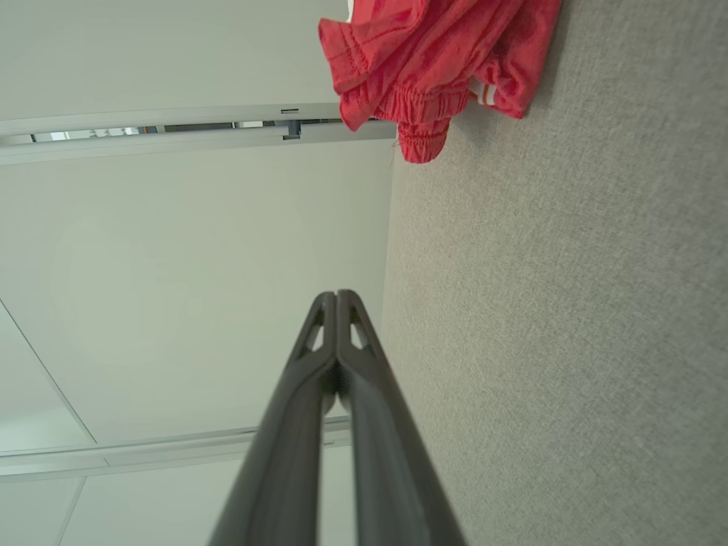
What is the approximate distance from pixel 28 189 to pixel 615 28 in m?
0.923

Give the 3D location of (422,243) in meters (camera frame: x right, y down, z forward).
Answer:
(0.053, -0.027, 0.357)

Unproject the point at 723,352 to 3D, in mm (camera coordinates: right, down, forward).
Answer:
(116, 26, 130)

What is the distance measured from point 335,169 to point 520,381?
2.156 ft

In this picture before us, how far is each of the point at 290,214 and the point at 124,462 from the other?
40.33 inches

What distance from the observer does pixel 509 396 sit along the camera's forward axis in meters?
0.240

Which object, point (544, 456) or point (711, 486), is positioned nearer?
point (711, 486)

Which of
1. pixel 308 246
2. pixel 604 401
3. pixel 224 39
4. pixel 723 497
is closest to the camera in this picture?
pixel 723 497

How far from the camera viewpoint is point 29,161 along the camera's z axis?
64.5 cm

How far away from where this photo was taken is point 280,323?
105.4 centimetres

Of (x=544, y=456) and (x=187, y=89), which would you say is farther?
(x=187, y=89)

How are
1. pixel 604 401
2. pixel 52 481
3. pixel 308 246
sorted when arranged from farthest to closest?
pixel 52 481
pixel 308 246
pixel 604 401

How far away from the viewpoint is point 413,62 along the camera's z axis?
7.06 inches

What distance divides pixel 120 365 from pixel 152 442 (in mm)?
376

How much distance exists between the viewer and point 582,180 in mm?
172

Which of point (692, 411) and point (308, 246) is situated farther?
point (308, 246)

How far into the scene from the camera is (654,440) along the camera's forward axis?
15.6cm

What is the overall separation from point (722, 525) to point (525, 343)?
104 mm

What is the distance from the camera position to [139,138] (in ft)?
2.199

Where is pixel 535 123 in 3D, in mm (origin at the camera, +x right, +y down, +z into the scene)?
(84, -74, 194)

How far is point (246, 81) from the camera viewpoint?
68.2cm

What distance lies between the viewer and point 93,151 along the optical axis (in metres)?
0.660

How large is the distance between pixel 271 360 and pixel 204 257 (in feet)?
1.372
